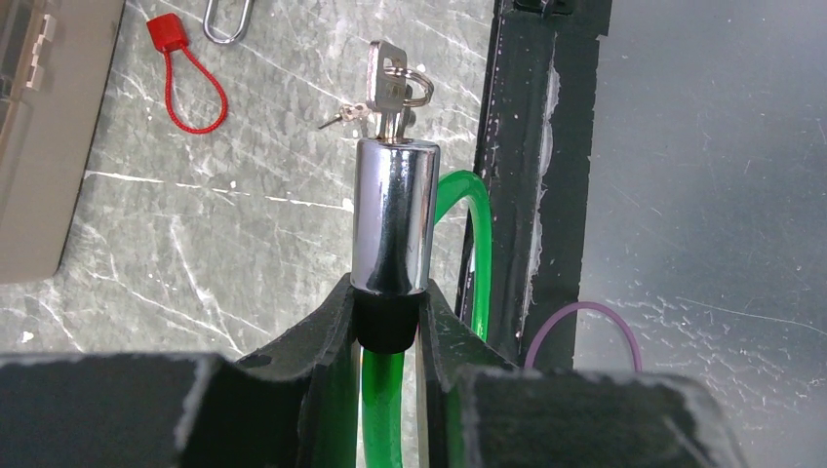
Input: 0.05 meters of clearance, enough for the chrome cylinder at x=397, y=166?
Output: Yep.
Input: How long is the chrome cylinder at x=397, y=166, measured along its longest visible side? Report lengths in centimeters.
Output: 3.9 centimeters.
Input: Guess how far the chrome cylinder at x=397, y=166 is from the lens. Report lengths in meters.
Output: 0.101 meters.
